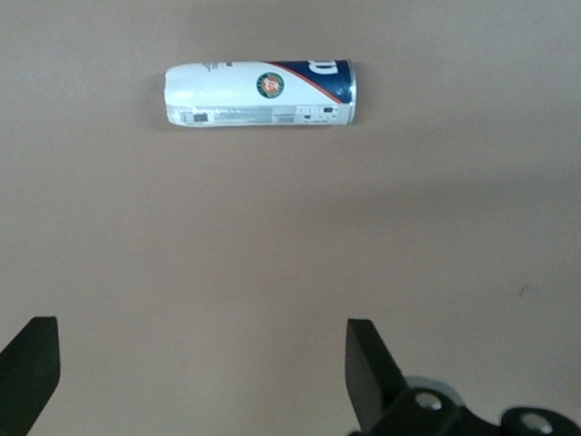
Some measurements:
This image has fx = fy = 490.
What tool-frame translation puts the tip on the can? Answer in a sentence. Move 1.0 cm to the right, 10.5 cm up and 38.4 cm forward.
